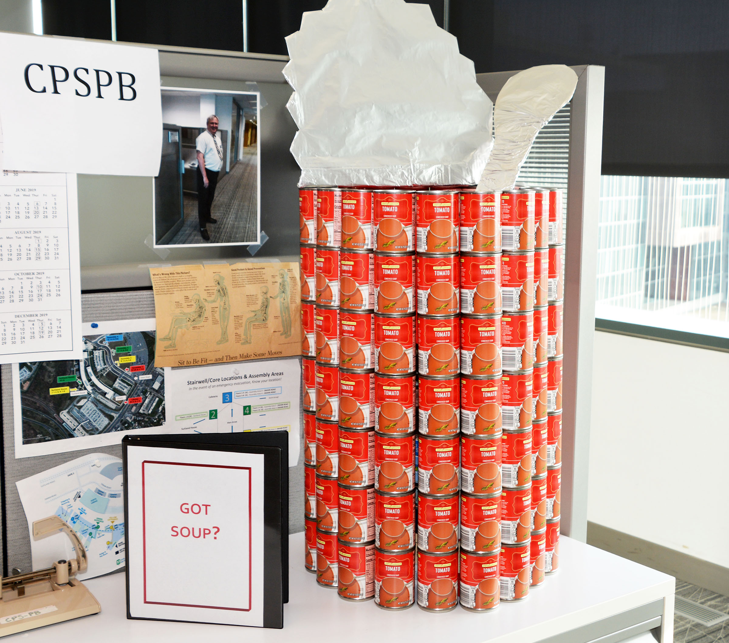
Prompt: Estimate the distance that separates the framed photograph of man at 208,168 and the aerial campus map photo at 93,390. Measure in centimeters. Tell me briefly.
Response: Roughly 46 centimeters in a straight line.

Prompt: Tell me the distance between the stack of soup cans at 431,392 and the red border on sign at 249,538. Measure in centimeters. Tell me briefly.
Response: Just about 39 centimeters.

Prompt: Estimate the distance that separates the tomato soup can at 437,581 and the spot at 14,290. Measure in centimeters. Tell me briefly.
Response: About 87 centimeters, straight-line.

Prompt: distance from camera to the tomato soup can at 437,581? Measure in centimeters. Tell me briefly.
Response: It's about 185 centimeters away.

